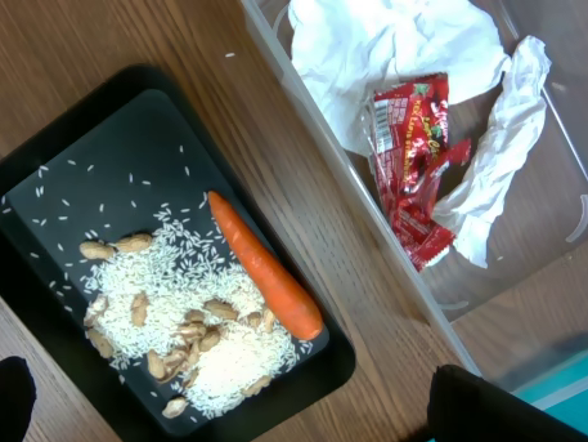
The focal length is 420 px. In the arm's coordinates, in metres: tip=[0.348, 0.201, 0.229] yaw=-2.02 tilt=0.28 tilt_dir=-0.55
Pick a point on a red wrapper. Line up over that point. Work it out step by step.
Red wrapper: pixel (416, 155)
Going straight down, the gripper lands at: (223, 225)
Error right in the picture ≈ 0.135 m
Error up in the picture ≈ 0.053 m
Picture right, in the arm's axes = (cos(yaw), sin(yaw)) = (cos(-2.02), sin(-2.02)) = (-0.434, -0.901)
Picture up, in the arm's axes = (-sin(yaw), cos(yaw)) = (0.901, -0.434)
Move = error right · picture right + error up · picture up = 0.135 · (-0.434, -0.901) + 0.053 · (0.901, -0.434) = (-0.011, -0.145) m
New position = tip + move = (0.348, 0.201) + (-0.011, -0.145) = (0.337, 0.056) m
Length of the move = √((-0.011)² + (-0.145)²) = 0.145 m
Lined up already (within 0.02 m)? 0.145 ≥ 0.02, so no
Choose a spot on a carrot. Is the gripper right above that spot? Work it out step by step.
Carrot: pixel (290, 302)
Going straight down, the gripper lands at: (223, 225)
Error right in the picture ≈ 0.050 m
Error up in the picture ≈ -0.056 m
Picture right, in the arm's axes = (cos(yaw), sin(yaw)) = (cos(-2.02), sin(-2.02)) = (-0.434, -0.901)
Picture up, in the arm's axes = (-sin(yaw), cos(yaw)) = (0.901, -0.434)
Move = error right · picture right + error up · picture up = 0.050 · (-0.434, -0.901) + (-0.056) · (0.901, -0.434) = (-0.072, -0.021) m
New position = tip + move = (0.348, 0.201) + (-0.072, -0.021) = (0.276, 0.180) m
Length of the move = √((-0.072)² + (-0.021)²) = 0.075 m
Lined up (within 0.02 m)? 0.075 ≥ 0.02, so no
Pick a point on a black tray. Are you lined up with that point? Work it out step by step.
Black tray: pixel (138, 111)
Going straight down, the gripper lands at: (223, 225)
Error right in the picture ≈ -0.064 m
Error up in the picture ≈ 0.082 m
Picture right, in the arm's axes = (cos(yaw), sin(yaw)) = (cos(-2.02), sin(-2.02)) = (-0.434, -0.901)
Picture up, in the arm's axes = (-sin(yaw), cos(yaw)) = (0.901, -0.434)
Move = error right · picture right + error up · picture up = -0.064 · (-0.434, -0.901) + 0.082 · (0.901, -0.434) = (0.102, 0.022) m
New position = tip + move = (0.348, 0.201) + (0.102, 0.022) = (0.450, 0.223) m
Length of the move = √(0.102² + 0.022²) = 0.104 m
Lined up (within 0.02 m)? 0.104 ≥ 0.02, so no
